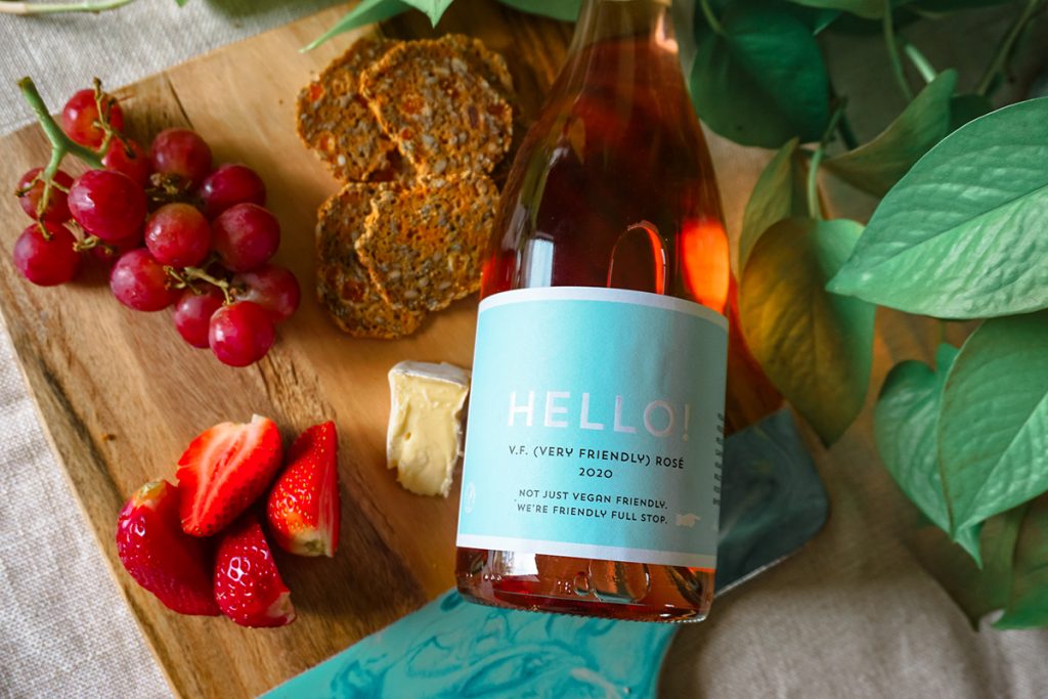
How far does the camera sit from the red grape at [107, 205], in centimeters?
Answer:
Estimated at 40.3 cm.
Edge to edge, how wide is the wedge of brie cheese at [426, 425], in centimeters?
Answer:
It's about 2.5 cm across.
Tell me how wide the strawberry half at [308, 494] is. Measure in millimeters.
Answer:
I'd estimate 23 mm.
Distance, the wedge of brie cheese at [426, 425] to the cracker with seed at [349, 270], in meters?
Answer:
Approximately 0.061 m.
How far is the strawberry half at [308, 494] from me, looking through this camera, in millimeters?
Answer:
Approximately 418 mm.
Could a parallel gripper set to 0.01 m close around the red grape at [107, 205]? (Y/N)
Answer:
N
